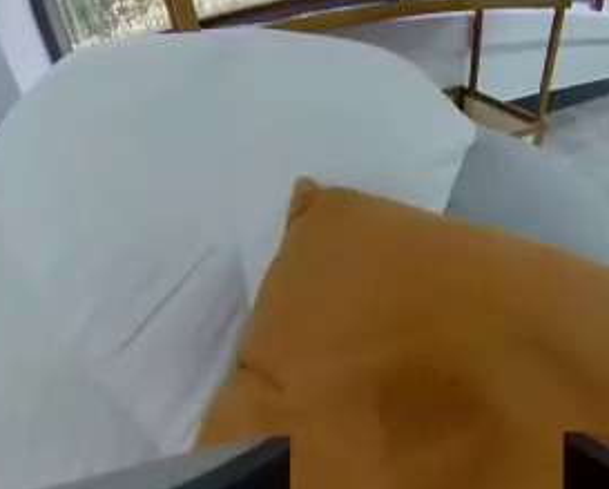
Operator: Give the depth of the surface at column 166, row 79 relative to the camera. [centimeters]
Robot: 27.5cm
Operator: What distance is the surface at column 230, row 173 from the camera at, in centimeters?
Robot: 27.2cm
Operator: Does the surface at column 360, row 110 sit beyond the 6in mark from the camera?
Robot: Yep
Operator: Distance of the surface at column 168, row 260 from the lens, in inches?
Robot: 10.4in
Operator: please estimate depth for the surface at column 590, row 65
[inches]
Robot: 35.8in
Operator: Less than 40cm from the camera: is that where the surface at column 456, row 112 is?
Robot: Yep
